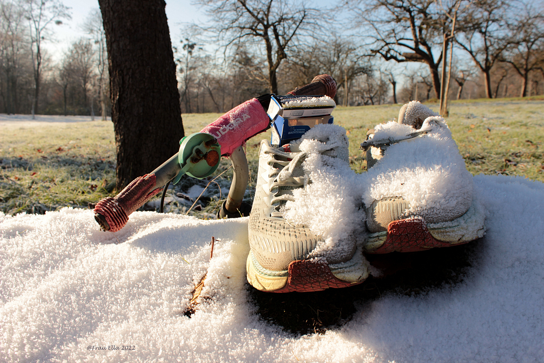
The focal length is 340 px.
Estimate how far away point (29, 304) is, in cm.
33.8
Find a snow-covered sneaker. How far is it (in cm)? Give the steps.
Pixel: (300, 221)
Edges: (302, 291), (310, 129)
Apparent span = √((310 − 302)² + (291 − 129)²) = 162 px
True span ≈ 16.0 cm
Depth = focal length × true span / apparent span = 340 × 16.0 / 162 = 33.6 cm
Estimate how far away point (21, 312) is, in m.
0.33
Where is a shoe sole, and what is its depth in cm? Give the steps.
Pixel: (299, 276)
Edges: (247, 276), (367, 275)
Apparent span = √((367 − 247)² + (276 − 275)²) = 120 px
True span ≈ 10.7 cm
Depth = focal length × true span / apparent span = 340 × 10.7 / 120 = 30.3 cm
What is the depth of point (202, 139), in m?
0.42
